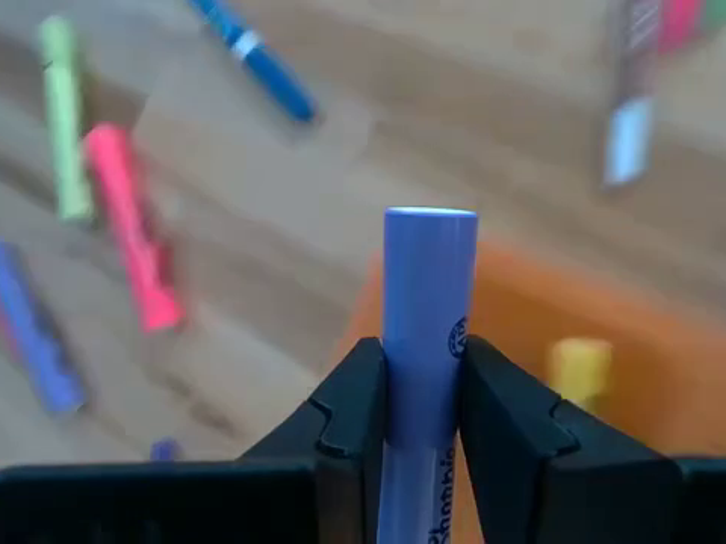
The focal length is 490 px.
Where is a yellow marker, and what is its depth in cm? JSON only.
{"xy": [581, 355], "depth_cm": 18.7}
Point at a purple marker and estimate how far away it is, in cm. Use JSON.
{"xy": [430, 233], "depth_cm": 8.5}
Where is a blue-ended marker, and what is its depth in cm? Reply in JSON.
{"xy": [241, 38], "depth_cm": 24.7}
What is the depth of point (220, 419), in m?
0.258
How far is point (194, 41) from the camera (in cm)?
26.9
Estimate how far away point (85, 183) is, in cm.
27.7
